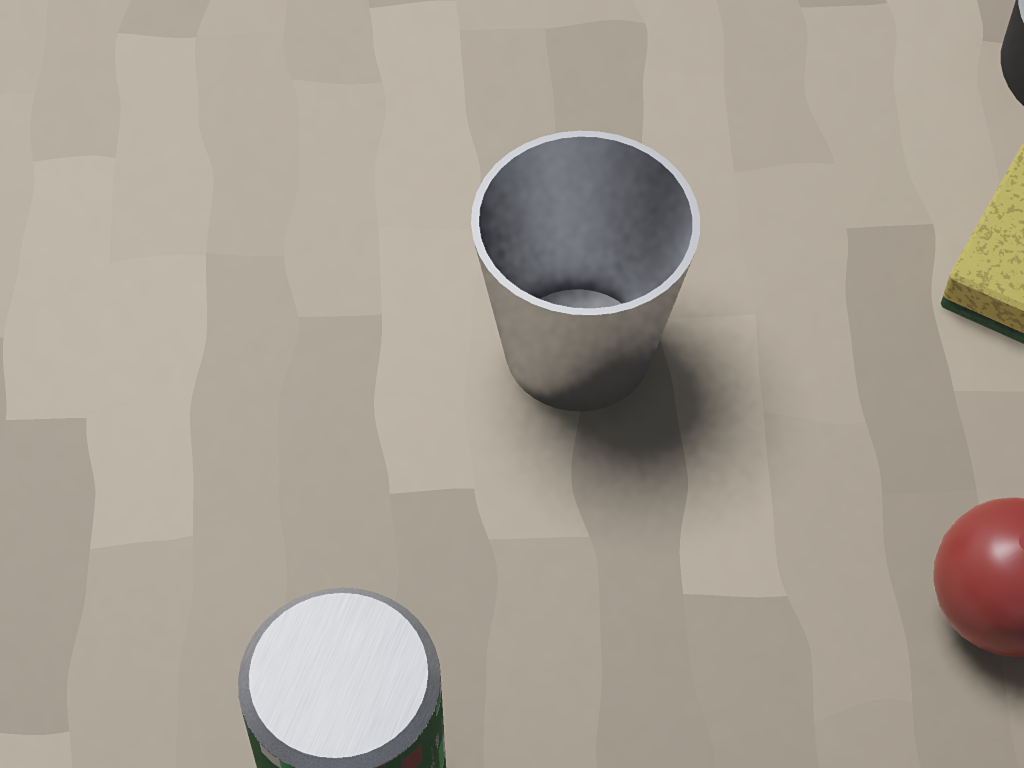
Question: What depth does the camera see the cup @ (583, 254) at in cm?
Answer: Around 87.4 centimeters

Question: How far does the cup @ (583, 254) sit from the spot at pixel (551, 373) in cm?
Answer: Around 6.7 centimeters

Question: the depth at the spot at pixel (798, 144) in cm?
Answer: Around 93.9 centimeters

Question: How far does the spot at pixel (489, 282) lie from the point of view of this shot in cm?
Answer: Around 80.1 centimeters

Question: how about the spot at pixel (450, 724), is it farther than 100 centimeters from the camera
Write 1 for yes and 0 for no.
Answer: 0

Question: How far away from the viewer does the spot at pixel (551, 373) sit in cm?
Answer: Around 83.2 centimeters

Question: What's the camera depth reading for the spot at pixel (266, 600) in cm?
Answer: Around 81.4 centimeters

